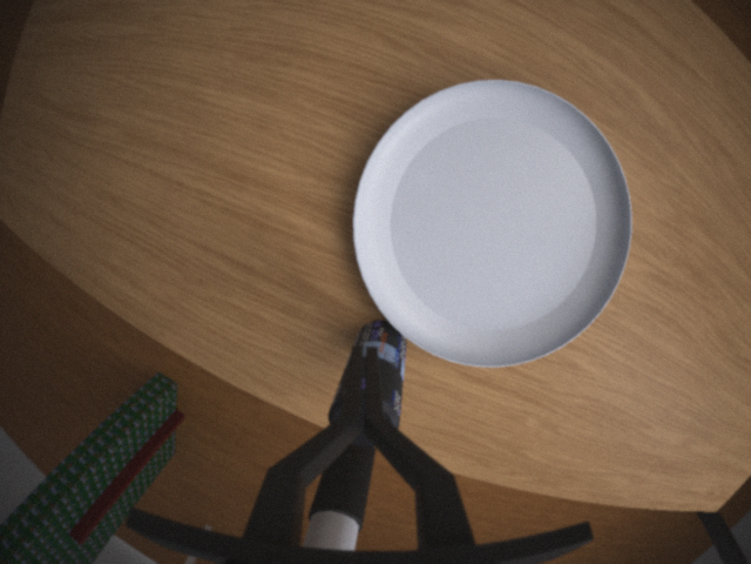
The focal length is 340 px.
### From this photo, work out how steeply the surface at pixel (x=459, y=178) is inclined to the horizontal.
0 degrees.

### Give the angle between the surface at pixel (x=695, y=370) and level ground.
0 degrees.

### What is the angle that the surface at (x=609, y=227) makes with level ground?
22 degrees.

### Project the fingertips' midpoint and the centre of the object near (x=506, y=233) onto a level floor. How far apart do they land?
0.099 metres.

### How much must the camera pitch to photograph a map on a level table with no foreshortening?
19 degrees.

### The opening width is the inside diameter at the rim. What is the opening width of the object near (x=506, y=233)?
0.270 metres.

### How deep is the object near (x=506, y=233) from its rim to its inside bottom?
0.022 metres.

